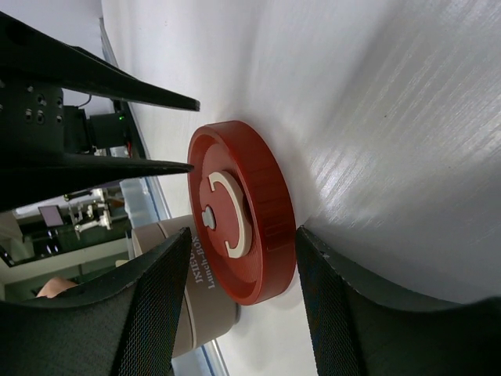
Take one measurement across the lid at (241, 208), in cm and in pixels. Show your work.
Physical span: about 10.0 cm
Opposite edges: (220, 123), (264, 300)
Span in the image = sqrt((264 - 220)^2 + (300 - 123)^2) = 182 px
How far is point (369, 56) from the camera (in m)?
0.093
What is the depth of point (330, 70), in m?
0.108
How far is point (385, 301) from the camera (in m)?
0.066
